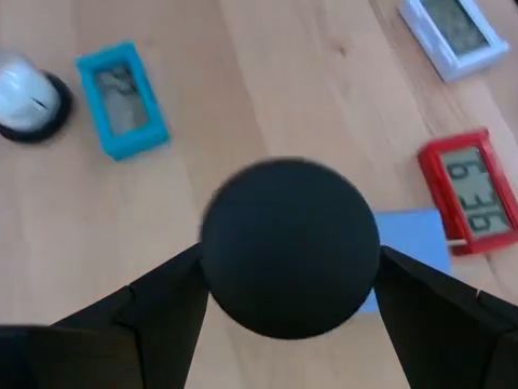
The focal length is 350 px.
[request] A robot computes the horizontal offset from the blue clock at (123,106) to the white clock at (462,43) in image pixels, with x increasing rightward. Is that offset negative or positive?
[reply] positive
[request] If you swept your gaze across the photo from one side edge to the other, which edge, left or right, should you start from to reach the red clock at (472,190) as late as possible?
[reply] left
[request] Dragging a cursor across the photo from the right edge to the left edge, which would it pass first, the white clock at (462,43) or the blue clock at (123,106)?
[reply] the white clock
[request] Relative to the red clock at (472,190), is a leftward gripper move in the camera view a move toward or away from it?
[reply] away from
